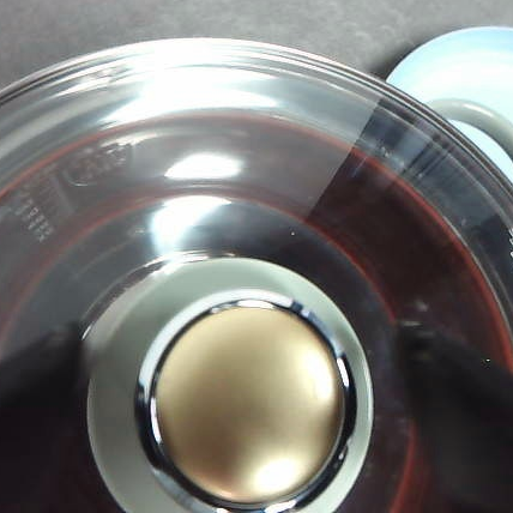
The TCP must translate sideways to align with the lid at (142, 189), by 3 cm to the left.
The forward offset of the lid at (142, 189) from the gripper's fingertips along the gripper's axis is 6 cm.
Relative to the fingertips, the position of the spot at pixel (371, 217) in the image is higher.
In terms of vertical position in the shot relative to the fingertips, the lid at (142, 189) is further up.
